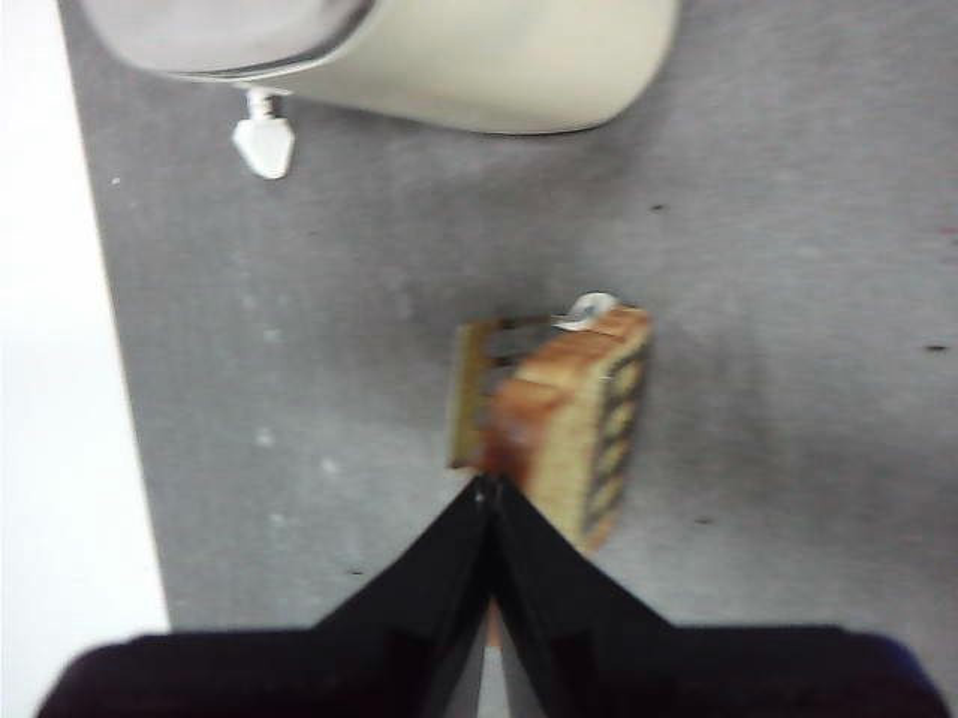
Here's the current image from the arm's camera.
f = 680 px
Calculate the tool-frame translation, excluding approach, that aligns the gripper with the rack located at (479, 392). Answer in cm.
left 0.5 centimetres, down 5.8 centimetres
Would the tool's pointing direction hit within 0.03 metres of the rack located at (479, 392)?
no
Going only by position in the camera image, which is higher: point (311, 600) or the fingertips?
the fingertips
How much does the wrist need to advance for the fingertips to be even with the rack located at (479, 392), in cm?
approx. 18.6 centimetres
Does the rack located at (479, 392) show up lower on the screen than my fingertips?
no
